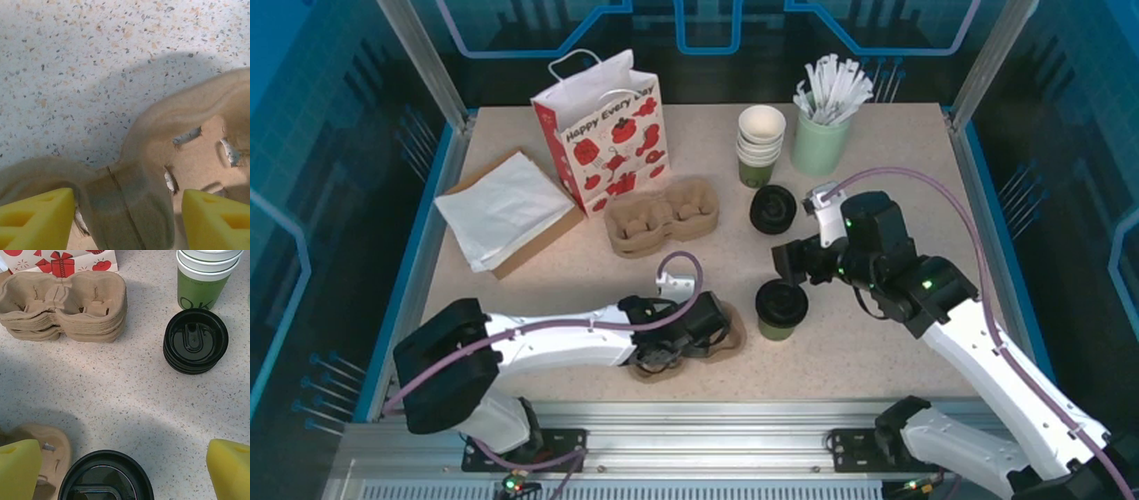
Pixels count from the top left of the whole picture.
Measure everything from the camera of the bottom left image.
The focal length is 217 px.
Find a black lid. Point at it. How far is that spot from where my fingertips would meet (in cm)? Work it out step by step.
Where the fingertips would meet: pixel (123, 450), depth ≈ 9.3 cm
Black lid: pixel (105, 478), depth ≈ 19.4 cm
Forward = object depth - fingertip depth = 19.4 - 9.3 = 10.1 cm
Right of the fingertips ≈ -1.4 cm
Down from the fingertips ≈ 6.3 cm
Total distance = √(forward² + right² + down²) = √(10.1² + (-1.4)² + 6.3²) = 12.0 cm
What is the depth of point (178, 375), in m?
0.352
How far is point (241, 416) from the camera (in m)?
0.312
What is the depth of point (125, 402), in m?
0.344
